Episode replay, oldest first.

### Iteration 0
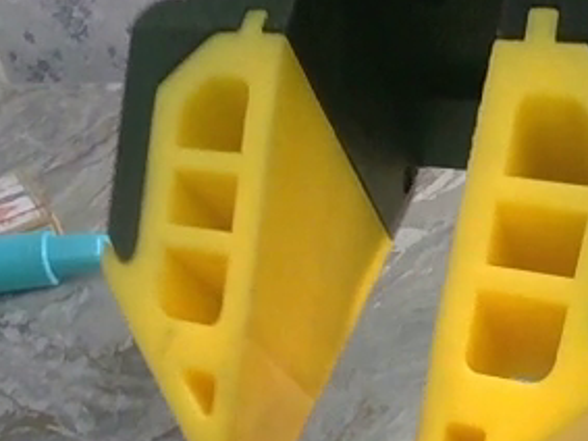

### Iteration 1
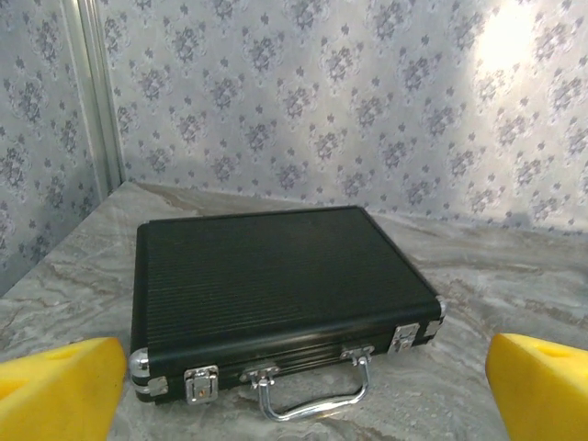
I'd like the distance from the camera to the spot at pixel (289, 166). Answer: 62.9 centimeters
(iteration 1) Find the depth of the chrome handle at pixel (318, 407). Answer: 31.1 centimeters
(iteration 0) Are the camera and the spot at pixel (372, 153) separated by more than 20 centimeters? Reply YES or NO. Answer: NO
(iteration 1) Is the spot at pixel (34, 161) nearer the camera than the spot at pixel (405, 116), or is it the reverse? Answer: the spot at pixel (34, 161)
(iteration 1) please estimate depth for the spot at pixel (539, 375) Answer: 7.5 centimeters
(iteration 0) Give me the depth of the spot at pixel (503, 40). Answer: 10.0 centimeters
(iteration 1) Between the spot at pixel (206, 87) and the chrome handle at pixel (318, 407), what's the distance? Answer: 48.3 centimeters
